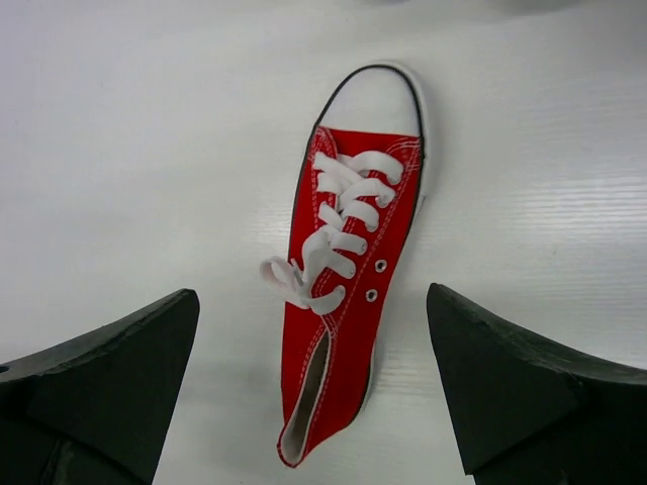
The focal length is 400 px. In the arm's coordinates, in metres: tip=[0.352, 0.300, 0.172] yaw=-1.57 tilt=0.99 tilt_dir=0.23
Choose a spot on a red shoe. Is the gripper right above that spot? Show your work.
Red shoe: at (358, 199)
Where the gripper would land: (376, 288)
Gap right in the picture ≈ -0.005 m
Gap up in the picture ≈ 0.053 m
Picture right, in the arm's axes = (cos(yaw), sin(yaw)) = (cos(-1.57), sin(-1.57)) = (0.001, -1.000)
Picture up, in the arm's axes = (-sin(yaw), cos(yaw)) = (1.000, 0.001)
Move = gap right × picture right + gap up × picture up = -0.005 × (0.001, -1.000) + 0.053 × (1.000, 0.001) = (0.053, 0.005) m
Goal = tip + move = (0.352, 0.300) + (0.053, 0.005) = (0.405, 0.305) m
Distance to move = √(0.053² + 0.005²) = 0.053 m
Lined up (within 0.02 m)? 0.053 ≥ 0.02, so no
